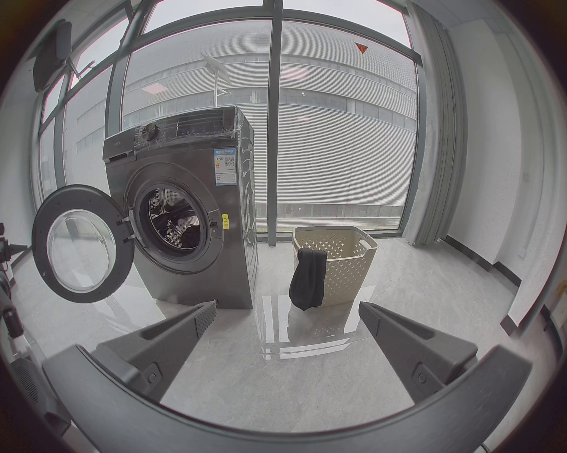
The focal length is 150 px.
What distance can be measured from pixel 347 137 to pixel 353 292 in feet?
3.910

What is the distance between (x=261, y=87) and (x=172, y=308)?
5.129 ft

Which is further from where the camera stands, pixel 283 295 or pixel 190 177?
pixel 283 295

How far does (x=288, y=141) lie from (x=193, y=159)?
910mm

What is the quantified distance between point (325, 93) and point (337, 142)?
424 millimetres

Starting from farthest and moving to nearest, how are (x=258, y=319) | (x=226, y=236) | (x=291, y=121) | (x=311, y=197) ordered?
(x=311, y=197)
(x=291, y=121)
(x=258, y=319)
(x=226, y=236)

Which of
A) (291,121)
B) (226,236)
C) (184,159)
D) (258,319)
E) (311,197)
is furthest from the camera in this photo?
(311,197)

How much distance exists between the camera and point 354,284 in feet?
2.238

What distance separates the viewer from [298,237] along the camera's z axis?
2.640ft

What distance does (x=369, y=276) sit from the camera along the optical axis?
36.46 inches

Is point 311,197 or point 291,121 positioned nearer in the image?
point 291,121

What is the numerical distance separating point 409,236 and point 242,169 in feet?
5.535

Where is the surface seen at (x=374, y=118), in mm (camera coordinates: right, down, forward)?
(814, -963, 1070)

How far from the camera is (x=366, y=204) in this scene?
139.8 cm

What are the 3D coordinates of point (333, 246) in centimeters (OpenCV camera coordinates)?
(28.8, 11.8, 85.7)

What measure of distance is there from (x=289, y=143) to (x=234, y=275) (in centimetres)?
104.0

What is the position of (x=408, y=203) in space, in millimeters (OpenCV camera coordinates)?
(1384, -245, 1399)

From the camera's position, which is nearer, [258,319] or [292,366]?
[292,366]

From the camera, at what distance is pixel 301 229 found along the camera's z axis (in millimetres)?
792

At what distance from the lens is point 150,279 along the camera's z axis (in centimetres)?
58.8

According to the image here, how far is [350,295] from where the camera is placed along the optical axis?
2.351 feet

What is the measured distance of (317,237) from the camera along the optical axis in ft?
2.708

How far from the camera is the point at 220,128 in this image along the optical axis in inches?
14.55
